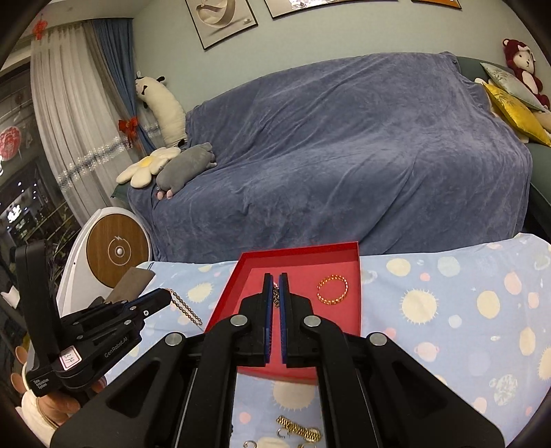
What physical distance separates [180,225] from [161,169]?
413mm

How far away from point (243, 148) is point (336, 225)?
78.1 cm

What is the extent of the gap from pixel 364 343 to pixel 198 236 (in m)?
1.102

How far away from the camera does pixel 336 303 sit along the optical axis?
12.80 inches

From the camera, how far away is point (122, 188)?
1152 millimetres

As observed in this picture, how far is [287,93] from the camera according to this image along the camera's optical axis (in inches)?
41.97

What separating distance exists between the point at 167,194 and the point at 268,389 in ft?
3.819

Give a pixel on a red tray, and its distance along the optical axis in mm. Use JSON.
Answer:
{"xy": [355, 303], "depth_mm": 310}

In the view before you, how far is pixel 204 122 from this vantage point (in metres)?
1.418

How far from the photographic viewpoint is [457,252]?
0.296m

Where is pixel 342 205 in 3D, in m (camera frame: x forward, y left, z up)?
(0.757, -0.248, 0.068)

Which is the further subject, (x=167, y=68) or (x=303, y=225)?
(x=167, y=68)

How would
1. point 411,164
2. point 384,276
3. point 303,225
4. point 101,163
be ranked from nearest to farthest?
point 384,276 → point 411,164 → point 303,225 → point 101,163

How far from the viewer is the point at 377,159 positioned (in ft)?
2.334

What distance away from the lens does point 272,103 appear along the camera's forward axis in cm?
111.0

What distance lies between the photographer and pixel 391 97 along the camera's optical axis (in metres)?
0.865

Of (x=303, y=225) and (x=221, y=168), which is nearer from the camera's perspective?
(x=303, y=225)

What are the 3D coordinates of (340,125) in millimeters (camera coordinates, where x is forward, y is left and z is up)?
(966, -329, 497)

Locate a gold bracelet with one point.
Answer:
(332, 289)
